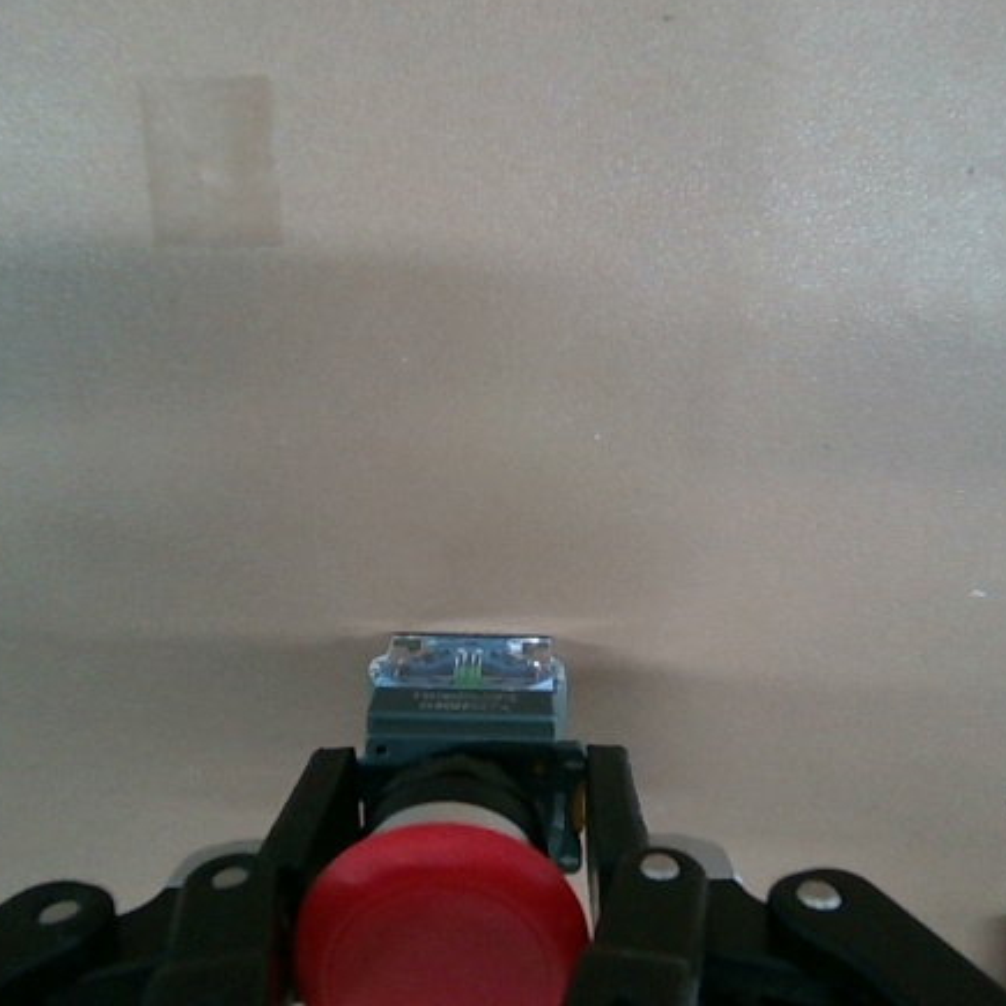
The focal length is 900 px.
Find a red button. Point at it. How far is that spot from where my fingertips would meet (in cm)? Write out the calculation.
Where the fingertips would meet: pixel (471, 800), depth: about 16.4 cm
Red button: pixel (440, 930), depth: about 11.2 cm
Ahead = object depth - fingertip depth = 11.2 - 16.4 = -5.2 cm
Right of the fingertips: about -0.1 cm
Down from the fingertips: about -0.3 cm
Distance = sqrt(ahead^2 + right^2 + down^2) = sqrt((-5.2)^2 + (-0.1)^2 + (-0.3)^2) = 5.2 cm
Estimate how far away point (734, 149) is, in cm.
16.4
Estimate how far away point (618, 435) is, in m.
0.176
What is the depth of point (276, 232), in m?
0.166
